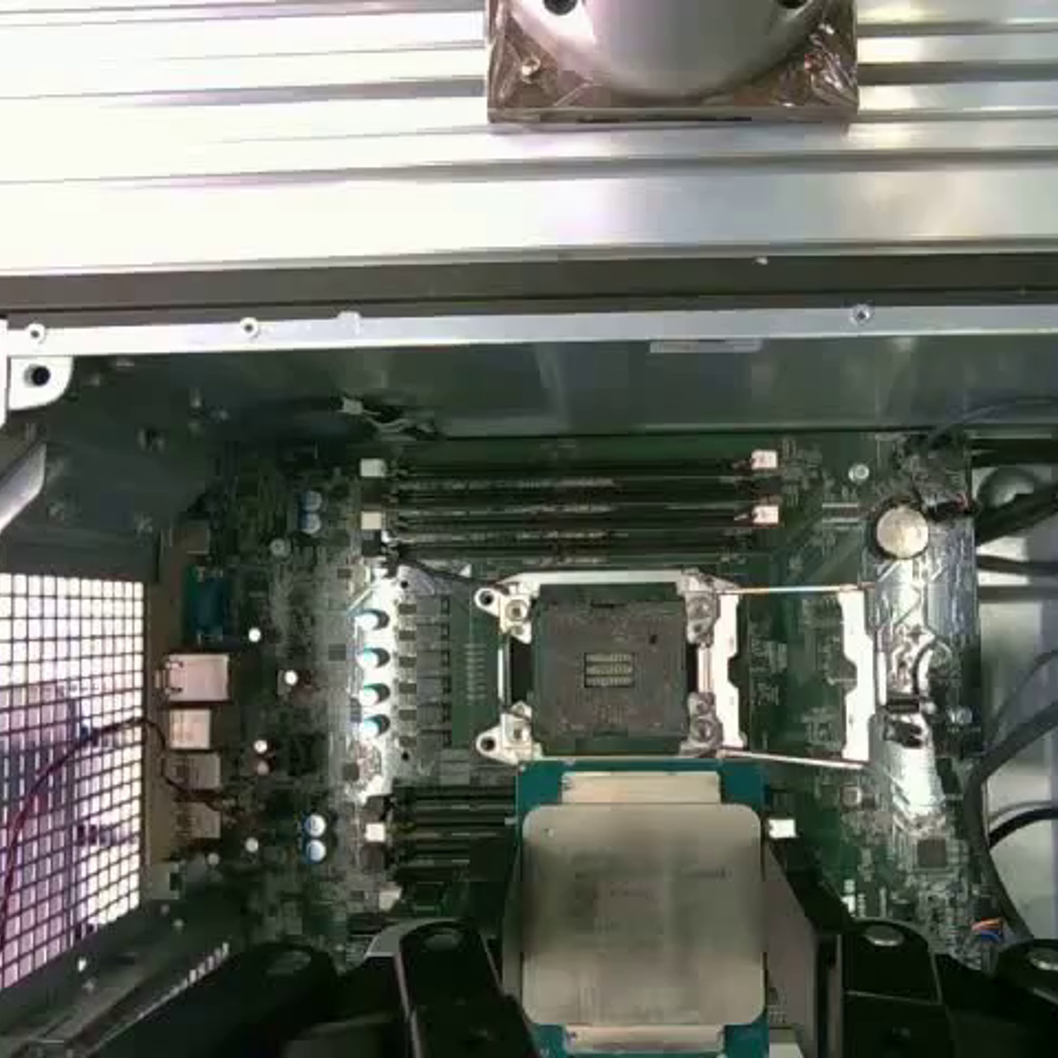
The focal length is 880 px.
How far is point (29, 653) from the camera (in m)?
0.245
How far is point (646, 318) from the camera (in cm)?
19.6
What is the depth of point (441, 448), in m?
0.345
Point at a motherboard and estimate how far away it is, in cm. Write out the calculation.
Position in the image: (448, 616)
Edges: (230, 699), (975, 697)
Apparent size = sqrt((975 - 230)^2 + (699 - 697)^2) = 745 px
True size ≈ 28.2 cm
Depth = focal length * true size / apparent size = 880 * 28.2 / 745 = 33.3 cm
